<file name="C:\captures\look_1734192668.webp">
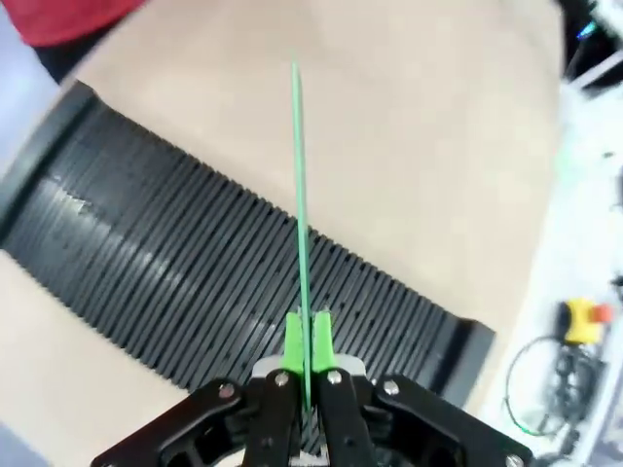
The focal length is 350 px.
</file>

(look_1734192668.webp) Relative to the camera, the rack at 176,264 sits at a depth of 27.9 centimetres.
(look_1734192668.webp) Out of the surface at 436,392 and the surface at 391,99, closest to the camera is the surface at 436,392.
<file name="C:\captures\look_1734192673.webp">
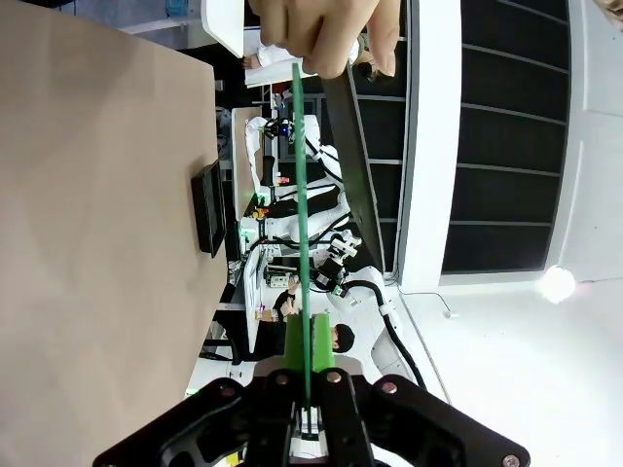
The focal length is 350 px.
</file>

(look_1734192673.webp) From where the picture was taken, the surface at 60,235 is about 25.7 centimetres away.
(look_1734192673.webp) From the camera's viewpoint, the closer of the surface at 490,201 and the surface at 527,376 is the surface at 527,376.
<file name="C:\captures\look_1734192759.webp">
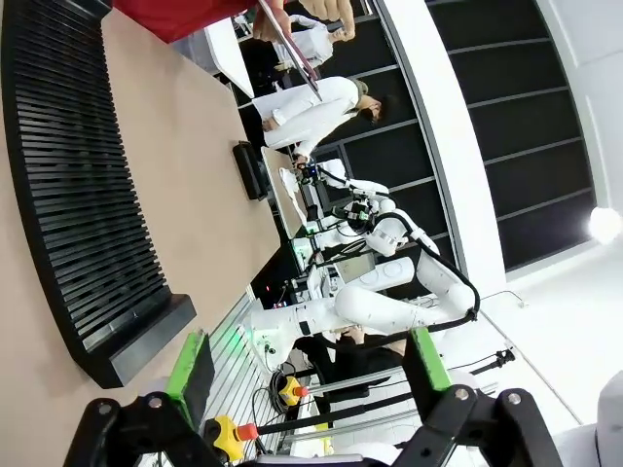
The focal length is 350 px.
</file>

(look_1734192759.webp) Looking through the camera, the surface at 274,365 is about 110.6 centimetres away.
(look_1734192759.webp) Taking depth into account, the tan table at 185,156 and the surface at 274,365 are 75.3 centimetres apart.
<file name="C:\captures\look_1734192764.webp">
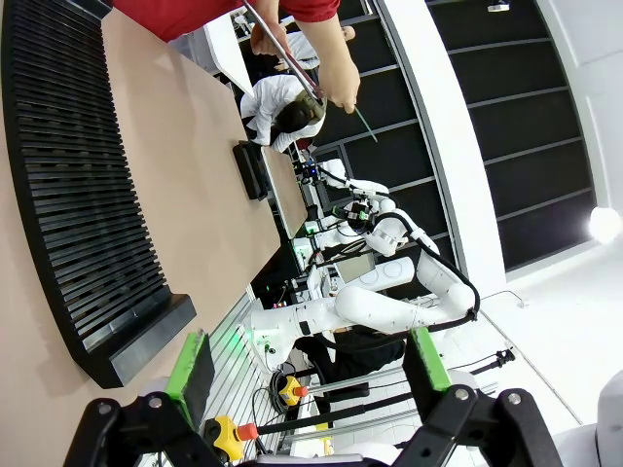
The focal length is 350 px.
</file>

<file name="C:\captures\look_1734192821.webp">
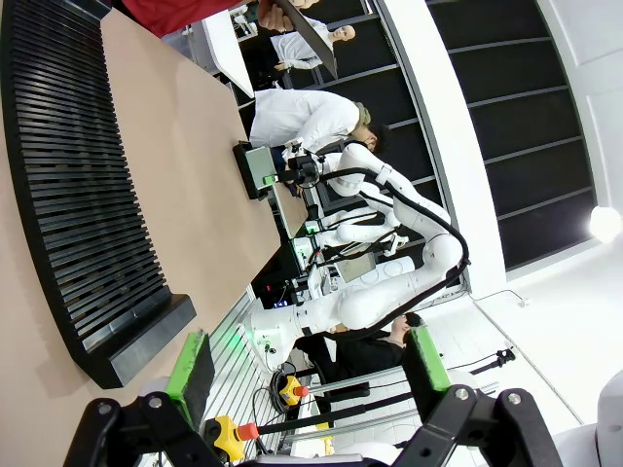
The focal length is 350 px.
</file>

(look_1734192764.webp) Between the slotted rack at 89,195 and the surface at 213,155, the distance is 51.8 centimetres.
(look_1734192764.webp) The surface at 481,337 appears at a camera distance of 412.5 centimetres.
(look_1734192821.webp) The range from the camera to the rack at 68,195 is 27.7 centimetres.
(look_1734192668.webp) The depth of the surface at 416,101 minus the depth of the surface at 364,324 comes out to 9.4 centimetres.
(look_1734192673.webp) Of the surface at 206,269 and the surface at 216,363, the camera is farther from the surface at 216,363.
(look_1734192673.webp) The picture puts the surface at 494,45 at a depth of 395.3 centimetres.
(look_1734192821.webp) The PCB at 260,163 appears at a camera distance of 105.2 centimetres.
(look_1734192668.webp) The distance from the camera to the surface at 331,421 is 8.5 centimetres.
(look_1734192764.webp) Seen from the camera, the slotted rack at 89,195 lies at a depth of 30.7 centimetres.
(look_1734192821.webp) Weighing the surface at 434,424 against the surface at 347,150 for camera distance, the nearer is the surface at 434,424.
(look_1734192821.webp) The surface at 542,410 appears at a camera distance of 246.2 centimetres.
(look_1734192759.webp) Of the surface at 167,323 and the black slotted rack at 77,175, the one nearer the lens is the black slotted rack at 77,175.
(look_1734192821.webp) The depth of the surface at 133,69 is 49.4 centimetres.
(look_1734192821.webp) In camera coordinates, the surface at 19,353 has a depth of 19.5 centimetres.
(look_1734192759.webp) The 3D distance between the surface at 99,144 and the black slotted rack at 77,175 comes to 6.5 centimetres.
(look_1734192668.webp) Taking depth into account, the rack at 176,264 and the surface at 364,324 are 16.9 centimetres apart.
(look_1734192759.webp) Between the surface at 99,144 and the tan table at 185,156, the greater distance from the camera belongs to the tan table at 185,156.
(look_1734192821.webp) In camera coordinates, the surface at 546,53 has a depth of 419.0 centimetres.
